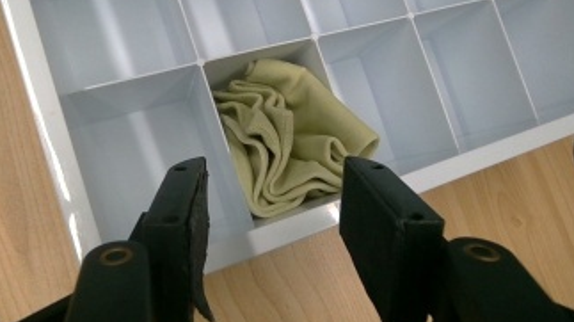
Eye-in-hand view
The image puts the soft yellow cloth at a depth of 17.5 centimetres.
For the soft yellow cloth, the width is 5.8 centimetres.
